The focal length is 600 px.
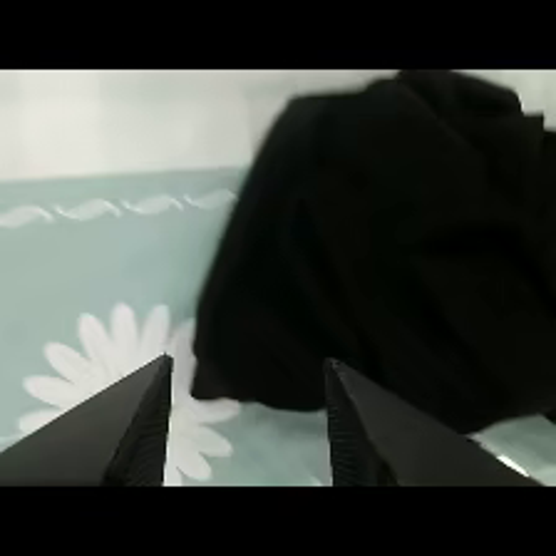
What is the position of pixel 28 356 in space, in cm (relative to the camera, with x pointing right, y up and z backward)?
(-11.8, -3.5, -30.4)

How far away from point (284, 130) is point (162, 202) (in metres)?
0.085

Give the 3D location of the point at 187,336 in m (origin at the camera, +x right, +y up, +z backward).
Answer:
(-0.040, -0.027, -0.336)

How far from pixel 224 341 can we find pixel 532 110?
0.913 feet

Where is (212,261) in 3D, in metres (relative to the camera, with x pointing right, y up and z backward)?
(-0.027, 0.015, -0.341)

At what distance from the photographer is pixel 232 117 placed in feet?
1.128

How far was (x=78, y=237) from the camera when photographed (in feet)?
1.028

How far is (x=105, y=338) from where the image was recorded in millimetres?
319

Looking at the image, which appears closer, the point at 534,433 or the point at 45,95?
the point at 45,95

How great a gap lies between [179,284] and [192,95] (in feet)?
0.349

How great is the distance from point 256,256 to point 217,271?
2.5 cm

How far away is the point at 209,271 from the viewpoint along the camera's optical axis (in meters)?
0.340

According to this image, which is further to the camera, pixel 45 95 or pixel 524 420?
pixel 524 420

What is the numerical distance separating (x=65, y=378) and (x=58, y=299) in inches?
1.64

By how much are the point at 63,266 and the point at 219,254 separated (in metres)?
0.086

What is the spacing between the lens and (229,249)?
0.342 metres

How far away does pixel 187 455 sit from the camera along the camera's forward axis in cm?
33.7

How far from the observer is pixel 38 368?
0.306m

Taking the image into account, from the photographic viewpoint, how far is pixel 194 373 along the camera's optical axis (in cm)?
33.7

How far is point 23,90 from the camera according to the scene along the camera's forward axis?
303 mm
